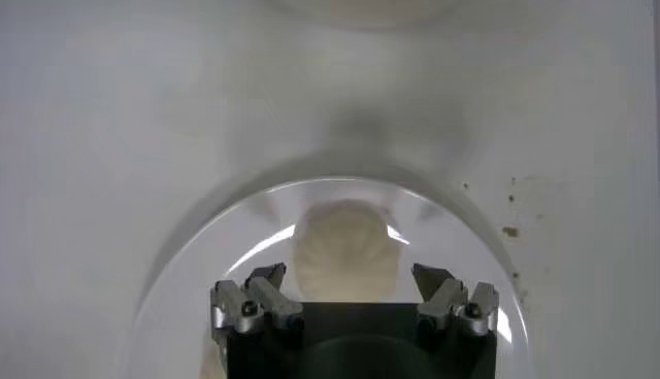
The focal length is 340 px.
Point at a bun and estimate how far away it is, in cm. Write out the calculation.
Location: (343, 250)
Opposite edges: (293, 250), (401, 250)
Span in pixels = 401 − 293 = 108 px
Actual span ≈ 8.8 cm
Depth = focal length × actual span ÷ span in pixels = 340 × 8.8 ÷ 108 = 27.7 cm
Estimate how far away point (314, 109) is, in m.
0.287
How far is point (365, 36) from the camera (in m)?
0.294
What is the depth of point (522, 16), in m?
0.311
